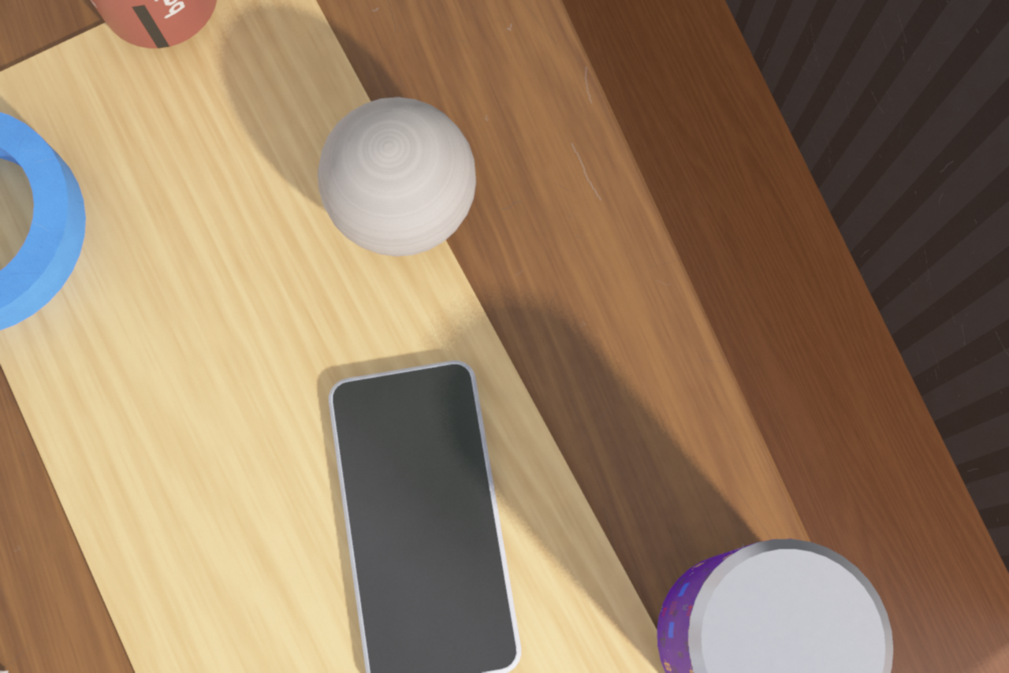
How far away does the phone located at <423, 522> sit from the point where this was shot? Answer in a sentence.
The depth is 21.3 inches.
how far is the ball located at <396, 176> from the phone located at <423, 522> in real life
Answer in a sentence.
I'd say 6.1 inches.
In this picture, how far from the camera is the ball located at <396, 176>? Tell me briefly.
Estimated at 20.2 inches.
How far into the scene is the point at <437, 668>, counting from the camera? Answer in a sentence.
The depth is 20.7 inches.
Does the point at <232, 355> appear deeper in the image than the point at <836, 299>?
No.
the point at <853, 593> further from lens than the point at <655, 8>
No.
Estimate depth: the point at <460, 213>. Answer in a sentence.
I'd say 21.2 inches.
